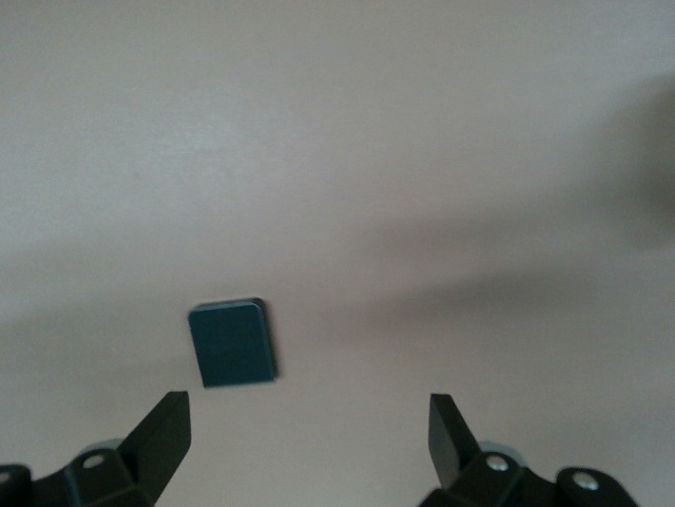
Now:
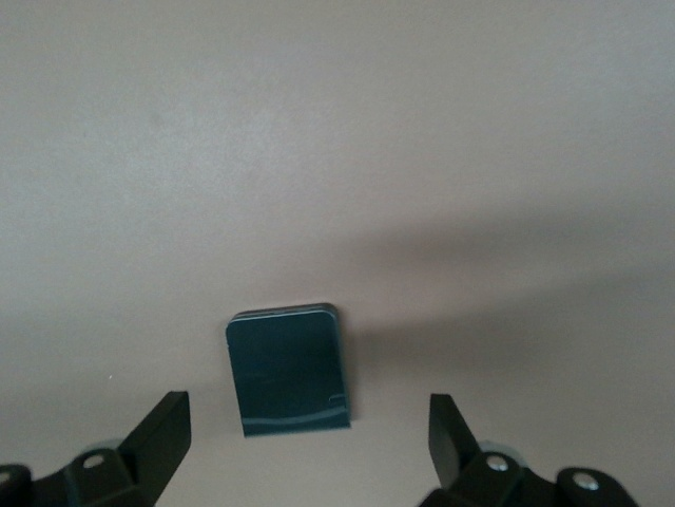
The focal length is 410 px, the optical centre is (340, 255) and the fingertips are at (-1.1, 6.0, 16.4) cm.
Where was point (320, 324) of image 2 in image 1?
[250, 314]
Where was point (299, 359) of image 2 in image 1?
[238, 337]
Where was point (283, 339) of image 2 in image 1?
[226, 324]
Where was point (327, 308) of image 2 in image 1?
[256, 302]
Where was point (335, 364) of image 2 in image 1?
[261, 342]
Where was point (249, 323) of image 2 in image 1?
[204, 313]
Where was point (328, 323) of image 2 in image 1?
[255, 313]
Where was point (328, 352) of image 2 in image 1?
[257, 332]
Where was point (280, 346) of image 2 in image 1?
[225, 329]
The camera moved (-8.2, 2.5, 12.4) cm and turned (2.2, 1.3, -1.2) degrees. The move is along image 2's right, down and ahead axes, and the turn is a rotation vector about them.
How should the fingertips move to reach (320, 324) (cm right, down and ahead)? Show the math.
Same point in image 1: (250, 314)
Lens distortion: small
With the camera's turn undone = (250, 314) rotated by (-2.2, -1.3, 1.2) degrees = (238, 329)
Parallax in x = 238 - 320 = -82 px
Pixels from centre = 238 - 340 = -102 px
Depth = (focal length × move right - pixels from centre × move ahead) / parallax = (410 × (-8.2) - (-102) × 12.4) / (-82) = (-3362 - (-1264.8)) / (-82) = -2097.2 / (-82) = 25.6 cm
Right of the camera = (x - centre x) × depth / focal length = (320 - 340) × 25.6 / 410 = -1.2 cm
Down from the camera = (y - centre y) × depth / focal length = (324 - 255) × 25.6 / 410 = 4.3 cm
Offset = (right, down, depth) - fingertips = (-1.2, 4.3, 25.6) - (-1.1, 6.0, 16.4) = (-0.1, -1.7, 9.2) cm
Between the fingers? no
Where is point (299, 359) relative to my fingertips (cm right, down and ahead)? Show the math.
Same point in image 1: (238, 337)
Lens distortion: small
With the camera's turn undone = (238, 337) rotated by (-2.2, -1.3, 1.2) degrees = (225, 352)
Parallax in x = 225 - 299 = -74 px
Pixels from centre = 225 - 340 = -115 px
Depth = (focal length × move right - pixels from centre × move ahead) / parallax = (410 × (-8.2) - (-115) × 12.4) / (-74) = (-3362 - (-1426)) / (-74) = -1936 / (-74) = 26.2 cm
Right of the camera = (x - centre x) × depth / focal length = (299 - 340) × 26.2 / 410 = -2.6 cm
Down from the camera = (y - centre y) × depth / focal length = (359 - 255) × 26.2 / 410 = 6.6 cm
Offset = (right, down, depth) - fingertips = (-2.6, 6.6, 26.2) - (-1.1, 6.0, 16.4) = (-1.5, 0.6, 9.8) cm
Between the fingers? no
